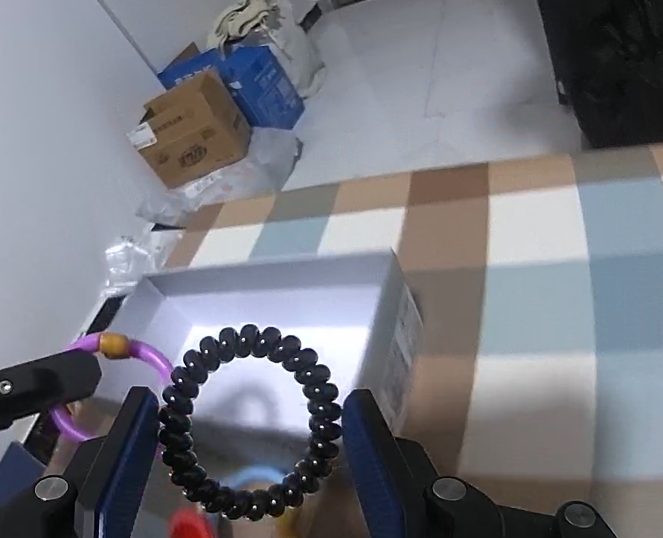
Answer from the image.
The range from the camera to the spot at pixel [359, 438] is 0.1 metres.
From the look of it, the spot at pixel [442, 182] is 0.3 metres from the camera.
The extra depth of the spot at pixel [189, 180] over the spot at pixel [265, 478] is 1.0 metres.
In camera coordinates, the spot at pixel [466, 17] has a depth of 1.6 metres.
Between the spot at pixel [327, 48] and the spot at pixel [513, 16], the one closer to the camera is the spot at pixel [513, 16].
Going straight from the spot at pixel [513, 16] to the spot at pixel [442, 182] covers 1.5 metres.
